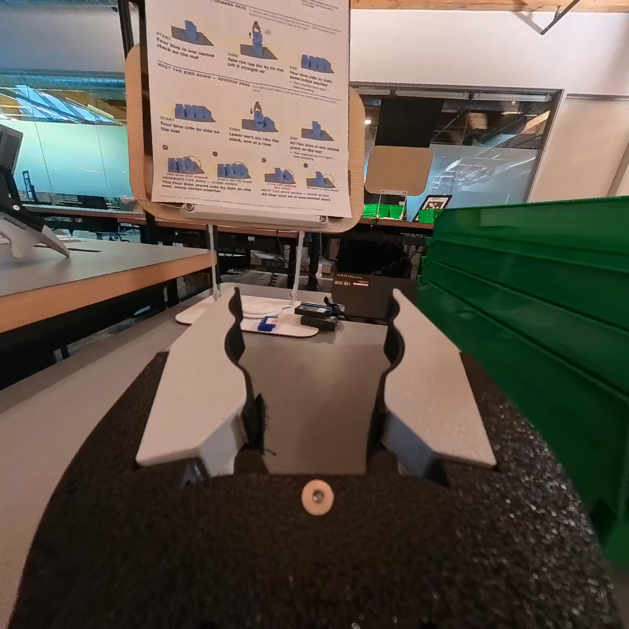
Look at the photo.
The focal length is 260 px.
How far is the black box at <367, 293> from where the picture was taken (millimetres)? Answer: about 569 mm
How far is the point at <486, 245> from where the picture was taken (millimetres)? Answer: about 209 mm
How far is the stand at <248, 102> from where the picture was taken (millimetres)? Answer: about 383 mm
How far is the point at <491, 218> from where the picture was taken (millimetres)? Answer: about 205 mm
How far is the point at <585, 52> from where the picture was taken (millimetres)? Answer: about 2865 mm
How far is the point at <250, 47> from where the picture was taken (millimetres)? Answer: about 378 mm
